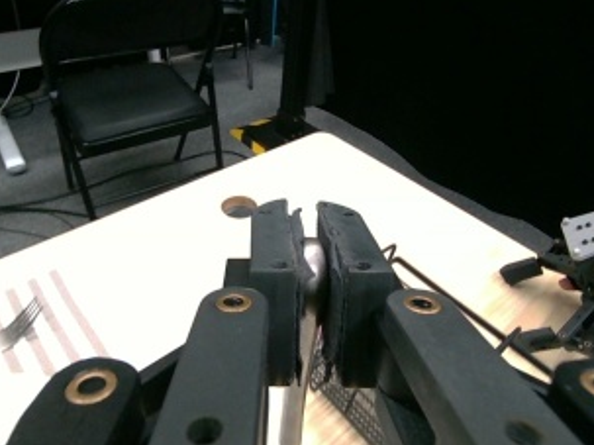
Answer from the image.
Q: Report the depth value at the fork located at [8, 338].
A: 0.39 m
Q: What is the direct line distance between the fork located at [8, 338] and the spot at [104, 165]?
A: 1.43 m
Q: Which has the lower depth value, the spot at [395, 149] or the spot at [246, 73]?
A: The spot at [395, 149]
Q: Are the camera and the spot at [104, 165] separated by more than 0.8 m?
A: Yes
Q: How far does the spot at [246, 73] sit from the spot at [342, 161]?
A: 2.00 m
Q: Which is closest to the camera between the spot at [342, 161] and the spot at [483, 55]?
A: The spot at [342, 161]
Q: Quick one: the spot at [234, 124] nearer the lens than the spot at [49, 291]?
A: No
